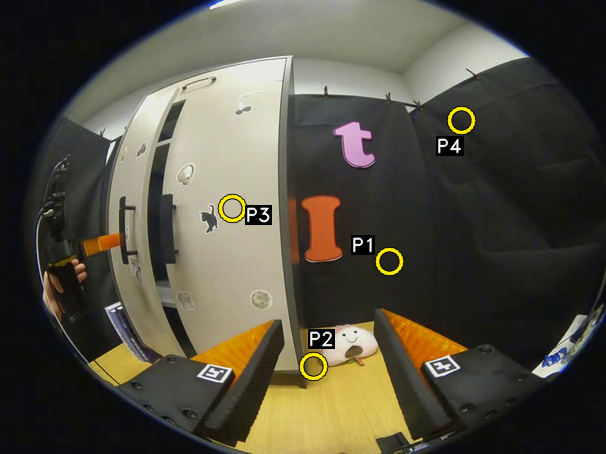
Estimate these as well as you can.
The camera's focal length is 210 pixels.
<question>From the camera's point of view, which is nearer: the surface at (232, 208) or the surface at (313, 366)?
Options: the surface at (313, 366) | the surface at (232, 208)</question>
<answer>the surface at (232, 208)</answer>
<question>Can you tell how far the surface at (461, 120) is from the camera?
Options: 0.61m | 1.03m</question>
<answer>0.61m</answer>
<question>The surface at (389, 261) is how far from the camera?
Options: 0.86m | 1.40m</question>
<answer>0.86m</answer>
